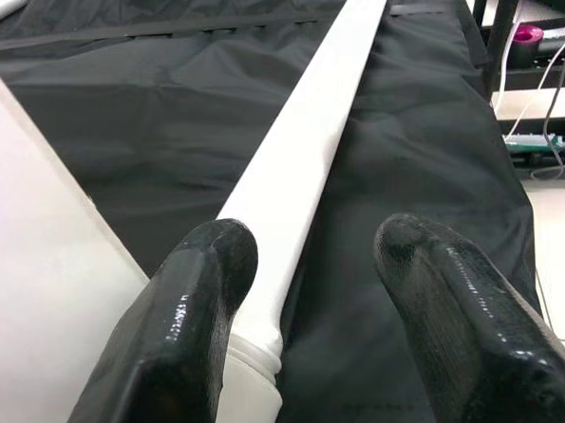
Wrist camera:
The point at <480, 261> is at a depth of 6.9 cm.
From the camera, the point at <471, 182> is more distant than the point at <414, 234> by 10.6 cm.
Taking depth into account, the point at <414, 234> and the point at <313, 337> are 7.1 cm apart.
